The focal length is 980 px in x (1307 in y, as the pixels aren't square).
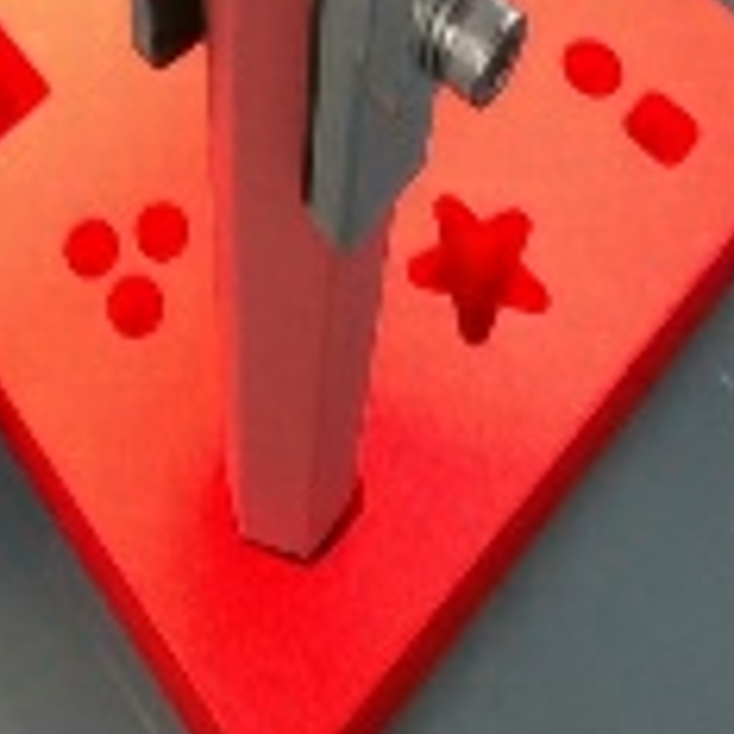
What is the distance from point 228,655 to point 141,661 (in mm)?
59

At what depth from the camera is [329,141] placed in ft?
0.455

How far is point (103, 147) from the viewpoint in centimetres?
28.2

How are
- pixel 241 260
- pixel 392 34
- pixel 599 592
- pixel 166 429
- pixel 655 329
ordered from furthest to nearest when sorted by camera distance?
pixel 599 592
pixel 655 329
pixel 166 429
pixel 241 260
pixel 392 34

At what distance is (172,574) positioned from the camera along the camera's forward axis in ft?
0.764

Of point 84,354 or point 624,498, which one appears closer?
point 84,354

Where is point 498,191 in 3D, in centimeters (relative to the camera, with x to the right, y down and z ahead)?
(3.7, -3.8, 28.7)

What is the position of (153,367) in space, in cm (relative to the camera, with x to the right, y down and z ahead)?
(-5.6, 0.0, 25.5)

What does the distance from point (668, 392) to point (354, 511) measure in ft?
0.416

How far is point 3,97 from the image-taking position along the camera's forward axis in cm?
31.4

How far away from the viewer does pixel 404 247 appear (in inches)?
10.87

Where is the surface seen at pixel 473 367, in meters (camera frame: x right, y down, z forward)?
(0.027, 0.000, 0.263)

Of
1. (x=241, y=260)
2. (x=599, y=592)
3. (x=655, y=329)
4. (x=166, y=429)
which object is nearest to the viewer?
(x=241, y=260)

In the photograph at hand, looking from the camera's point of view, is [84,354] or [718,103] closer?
[84,354]

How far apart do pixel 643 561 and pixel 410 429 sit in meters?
0.088

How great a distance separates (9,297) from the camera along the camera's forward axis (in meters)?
0.258

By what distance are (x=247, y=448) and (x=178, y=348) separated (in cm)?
5.3

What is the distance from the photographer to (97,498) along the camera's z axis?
0.782 ft

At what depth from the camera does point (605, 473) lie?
31.1cm

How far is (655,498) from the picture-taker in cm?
30.9

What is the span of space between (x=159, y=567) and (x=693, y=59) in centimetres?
20.1

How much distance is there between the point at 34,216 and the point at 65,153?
19 millimetres

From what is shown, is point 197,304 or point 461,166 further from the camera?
point 461,166
